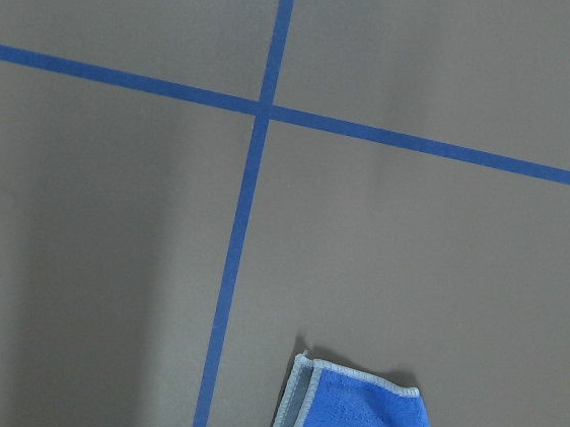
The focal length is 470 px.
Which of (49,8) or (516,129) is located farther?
(516,129)

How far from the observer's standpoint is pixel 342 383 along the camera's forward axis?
337 millimetres

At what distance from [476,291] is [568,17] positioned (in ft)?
0.70

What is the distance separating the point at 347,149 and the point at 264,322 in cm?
13.9

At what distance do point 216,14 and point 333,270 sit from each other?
0.650ft

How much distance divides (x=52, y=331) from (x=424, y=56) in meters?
0.33

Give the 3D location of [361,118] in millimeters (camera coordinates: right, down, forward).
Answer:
(55, -69, 339)

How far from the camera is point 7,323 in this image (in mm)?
323

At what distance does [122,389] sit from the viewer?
333mm

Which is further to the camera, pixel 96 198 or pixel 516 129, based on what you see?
pixel 516 129

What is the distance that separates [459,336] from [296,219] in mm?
153

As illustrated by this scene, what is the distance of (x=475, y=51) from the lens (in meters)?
0.34

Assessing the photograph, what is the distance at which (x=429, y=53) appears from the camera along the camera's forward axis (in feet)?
1.12

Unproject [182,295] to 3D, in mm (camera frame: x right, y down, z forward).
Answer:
(-74, 59, 334)

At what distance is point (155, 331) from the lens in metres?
0.33

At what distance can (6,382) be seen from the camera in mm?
325

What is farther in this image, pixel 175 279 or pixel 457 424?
pixel 457 424

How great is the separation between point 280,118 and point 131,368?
0.21m

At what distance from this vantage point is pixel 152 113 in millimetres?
326

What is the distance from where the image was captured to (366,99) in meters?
0.34

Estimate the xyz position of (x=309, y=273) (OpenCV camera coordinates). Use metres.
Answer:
(0.018, 0.044, 0.342)
